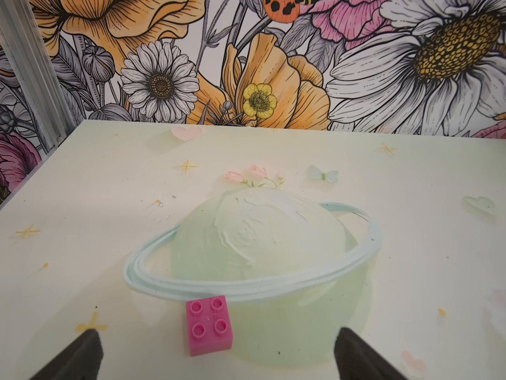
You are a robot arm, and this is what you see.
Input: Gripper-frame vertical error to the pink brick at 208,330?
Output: Down 6.2cm
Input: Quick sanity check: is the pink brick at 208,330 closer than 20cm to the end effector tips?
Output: Yep
